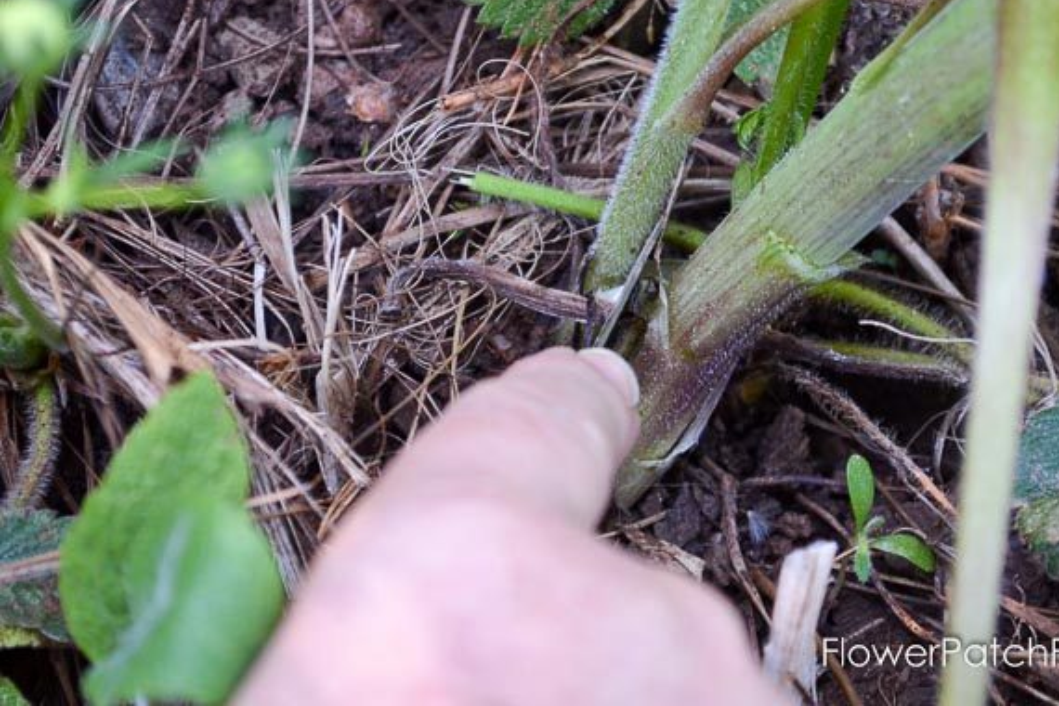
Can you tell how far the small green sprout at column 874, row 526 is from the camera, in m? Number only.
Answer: 0.280
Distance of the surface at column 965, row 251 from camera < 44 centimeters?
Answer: yes
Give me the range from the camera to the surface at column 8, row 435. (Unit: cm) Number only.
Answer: 27.4
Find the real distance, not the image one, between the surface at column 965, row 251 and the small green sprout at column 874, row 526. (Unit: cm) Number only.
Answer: 6.1
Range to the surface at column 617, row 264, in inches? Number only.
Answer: 10.7
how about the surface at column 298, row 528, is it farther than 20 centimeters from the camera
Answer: yes
